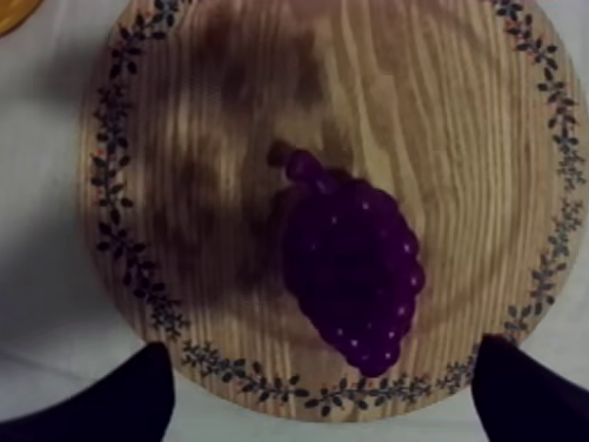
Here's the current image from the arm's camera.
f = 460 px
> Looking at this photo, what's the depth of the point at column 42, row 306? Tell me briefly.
Somewhere near 27.5cm.
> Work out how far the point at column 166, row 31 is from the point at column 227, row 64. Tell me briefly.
About 4.4cm.
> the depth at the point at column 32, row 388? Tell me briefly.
Estimated at 28.6cm.
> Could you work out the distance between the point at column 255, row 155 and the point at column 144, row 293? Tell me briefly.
Just about 11.1cm.
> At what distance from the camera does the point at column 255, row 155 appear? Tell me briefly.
26.2cm from the camera.
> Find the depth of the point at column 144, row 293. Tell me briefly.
27.5cm.
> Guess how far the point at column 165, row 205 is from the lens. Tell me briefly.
About 26.6cm.
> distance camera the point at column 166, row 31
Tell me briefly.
About 25.0cm.
